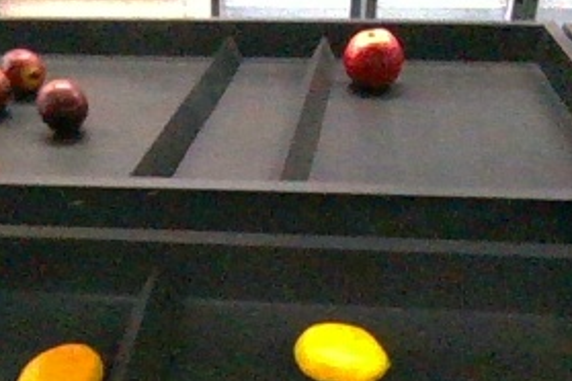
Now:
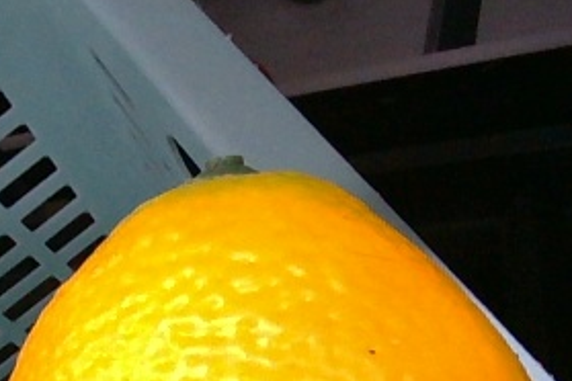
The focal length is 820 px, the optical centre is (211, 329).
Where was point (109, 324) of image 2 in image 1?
moved
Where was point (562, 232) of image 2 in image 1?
[177, 309]
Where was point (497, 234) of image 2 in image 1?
[132, 304]
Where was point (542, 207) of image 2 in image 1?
[165, 288]
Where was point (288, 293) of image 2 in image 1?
moved
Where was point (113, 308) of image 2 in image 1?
moved
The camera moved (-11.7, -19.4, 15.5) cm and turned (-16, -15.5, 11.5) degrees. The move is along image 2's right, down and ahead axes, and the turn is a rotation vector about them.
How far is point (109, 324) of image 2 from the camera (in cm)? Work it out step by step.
Match in image 1: it moved, so can't triangulate
Depth by eye ≈ 7.5 cm
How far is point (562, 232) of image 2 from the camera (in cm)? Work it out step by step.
Match in image 1: (177, 309)
Lens distortion: small
Corrected for the turn = (177, 309) rotated by (16, 15.5, -11.5) degrees = (378, 53)
Shift in x = 378 - 562 = -184 px
Pixels from centre = 378 - 211 = 167 px
Depth = (focal length · move right - pixels from centre · move ahead) / shift = (820 · (-11.7) - 167 · 15.5) / (-184) = (-9594 - 2588.5) / (-184) = -12182.5 / (-184) = 66.2 cm
